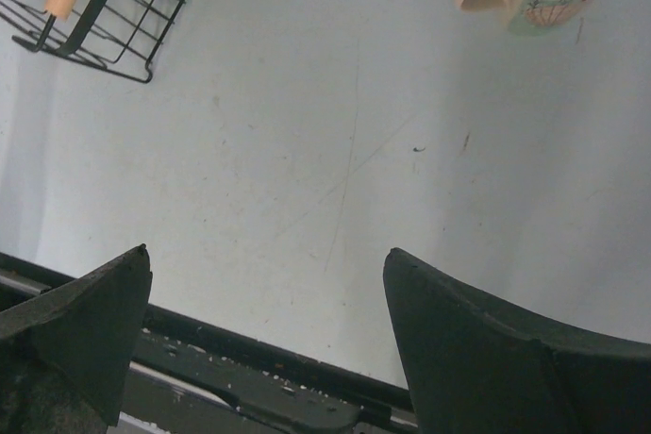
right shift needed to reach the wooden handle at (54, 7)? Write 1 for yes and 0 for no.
0
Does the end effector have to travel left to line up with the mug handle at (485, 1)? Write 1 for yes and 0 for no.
0
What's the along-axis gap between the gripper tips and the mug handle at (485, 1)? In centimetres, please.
About 28.3 centimetres
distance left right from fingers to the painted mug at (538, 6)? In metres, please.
Right 0.222 metres
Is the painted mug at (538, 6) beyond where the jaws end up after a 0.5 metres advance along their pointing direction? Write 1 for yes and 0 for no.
0
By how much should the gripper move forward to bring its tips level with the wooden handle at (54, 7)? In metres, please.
About 0.239 metres
